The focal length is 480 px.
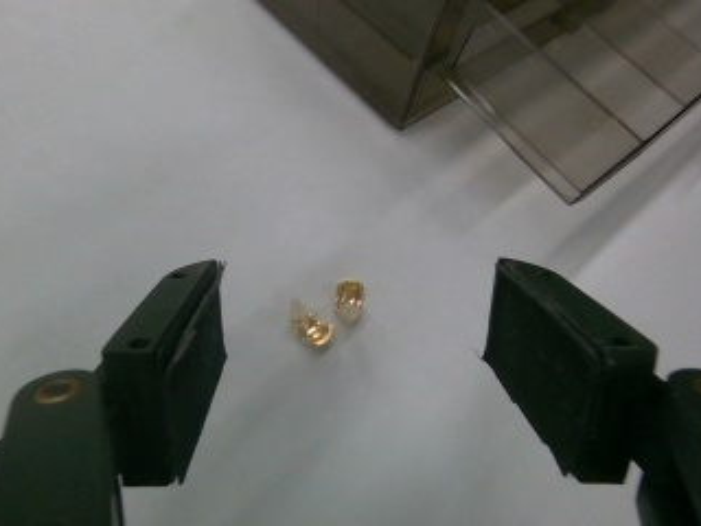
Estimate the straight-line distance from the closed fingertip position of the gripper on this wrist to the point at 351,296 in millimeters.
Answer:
55

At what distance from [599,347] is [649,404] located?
0.011 m

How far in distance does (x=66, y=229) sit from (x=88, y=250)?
1.3 cm

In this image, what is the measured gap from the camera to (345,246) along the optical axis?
0.181 m

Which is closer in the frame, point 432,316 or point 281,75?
point 432,316

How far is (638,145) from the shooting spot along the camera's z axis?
0.143 metres

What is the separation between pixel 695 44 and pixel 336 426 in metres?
0.284

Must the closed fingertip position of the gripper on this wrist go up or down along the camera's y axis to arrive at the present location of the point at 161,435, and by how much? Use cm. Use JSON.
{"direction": "down", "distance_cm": 1.8}

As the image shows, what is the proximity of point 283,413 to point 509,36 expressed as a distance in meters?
0.140

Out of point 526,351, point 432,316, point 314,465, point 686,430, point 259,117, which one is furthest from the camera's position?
point 259,117

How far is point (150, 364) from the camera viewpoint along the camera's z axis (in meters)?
0.066

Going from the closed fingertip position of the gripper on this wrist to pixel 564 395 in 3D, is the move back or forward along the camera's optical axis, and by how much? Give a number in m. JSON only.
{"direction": "back", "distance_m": 0.037}

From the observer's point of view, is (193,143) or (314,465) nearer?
(314,465)

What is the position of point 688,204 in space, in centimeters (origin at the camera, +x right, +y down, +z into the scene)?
(14.8, -2.6, 22.1)

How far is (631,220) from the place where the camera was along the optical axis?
0.694 feet

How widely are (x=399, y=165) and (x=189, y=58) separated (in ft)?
0.351

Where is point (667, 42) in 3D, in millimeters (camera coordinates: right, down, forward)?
(170, -119, 270)

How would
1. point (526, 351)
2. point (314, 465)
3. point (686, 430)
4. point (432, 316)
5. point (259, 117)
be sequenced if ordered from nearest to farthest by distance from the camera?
point (686, 430), point (526, 351), point (314, 465), point (432, 316), point (259, 117)

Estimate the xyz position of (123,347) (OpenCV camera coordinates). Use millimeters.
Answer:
(-33, 12, 67)

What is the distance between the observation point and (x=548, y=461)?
0.523 ft

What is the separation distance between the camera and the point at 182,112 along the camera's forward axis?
19.5 cm

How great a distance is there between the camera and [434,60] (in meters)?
0.177

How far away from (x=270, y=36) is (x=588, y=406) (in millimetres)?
212

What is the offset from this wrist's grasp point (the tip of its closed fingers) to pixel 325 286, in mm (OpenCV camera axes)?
(-10, 1, 59)

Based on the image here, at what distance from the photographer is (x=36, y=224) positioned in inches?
6.41

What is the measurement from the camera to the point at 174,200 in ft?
0.580
